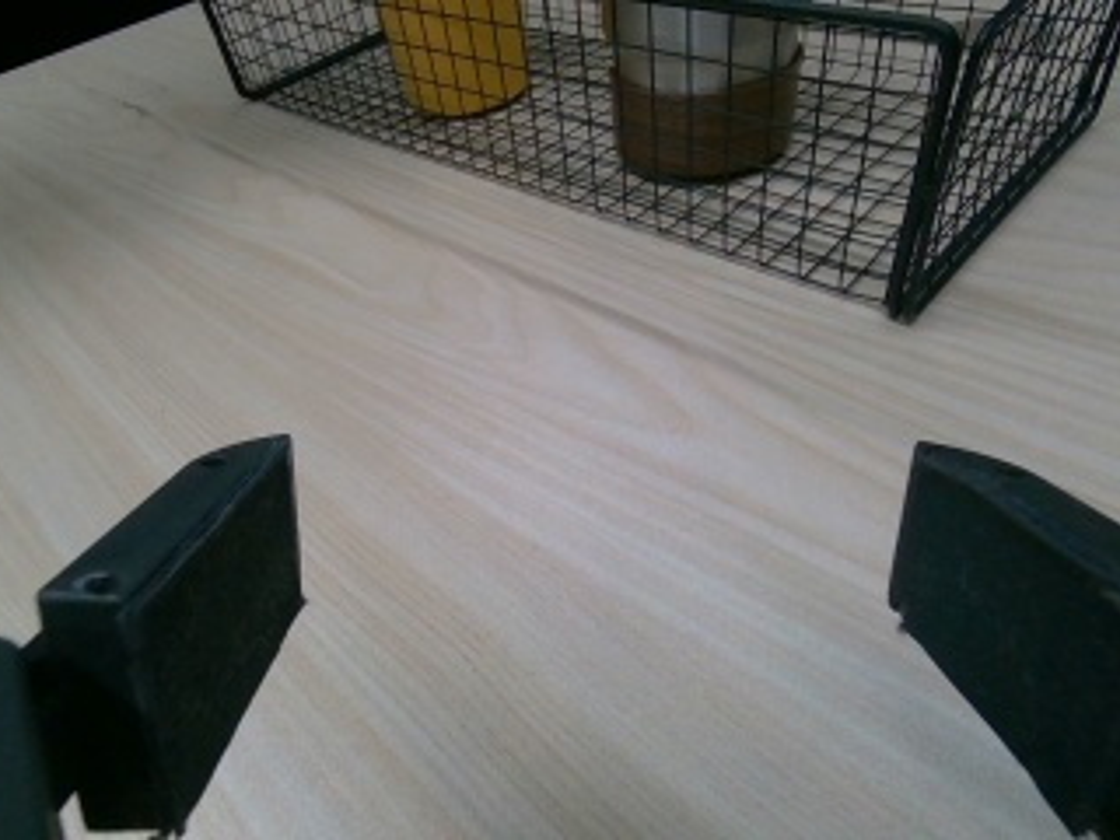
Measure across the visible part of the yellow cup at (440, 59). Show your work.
Real span ≈ 6.0 cm
Edges: (393, 59), (526, 59)
Span in pixels = 526 - 393 = 133 px
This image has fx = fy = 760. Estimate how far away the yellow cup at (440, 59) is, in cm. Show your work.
Depth = focal length × real span / span in pixels = 760 × 6.0 / 133 = 34.3 cm
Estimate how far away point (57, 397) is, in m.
0.248
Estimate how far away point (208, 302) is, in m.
0.276
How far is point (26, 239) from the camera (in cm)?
33.7
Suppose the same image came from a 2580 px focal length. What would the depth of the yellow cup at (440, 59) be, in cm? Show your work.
Depth = focal length × real span / span in pixels = 2580 × 6.0 / 133 = 116.4 cm
